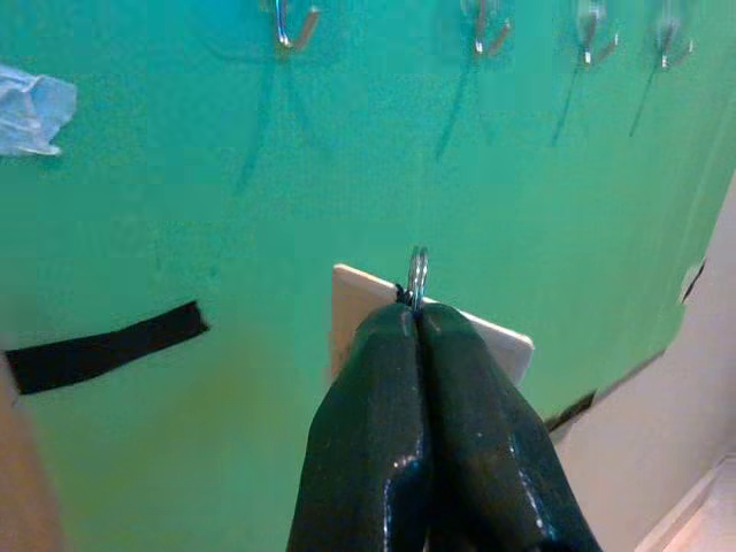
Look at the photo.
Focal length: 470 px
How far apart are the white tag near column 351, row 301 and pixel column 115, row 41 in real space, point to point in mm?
106 mm

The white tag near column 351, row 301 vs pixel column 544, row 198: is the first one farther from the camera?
No

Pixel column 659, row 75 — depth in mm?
319 mm

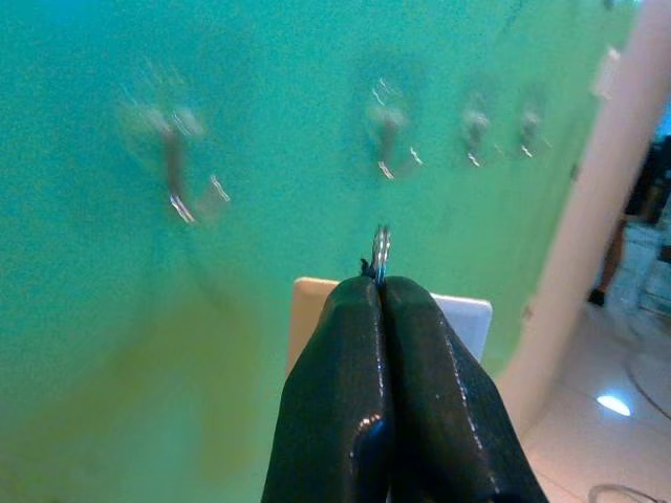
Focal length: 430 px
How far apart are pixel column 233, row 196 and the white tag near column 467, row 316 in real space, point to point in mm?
87 mm

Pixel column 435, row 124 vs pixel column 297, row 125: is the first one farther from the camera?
Yes

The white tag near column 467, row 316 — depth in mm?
110 mm

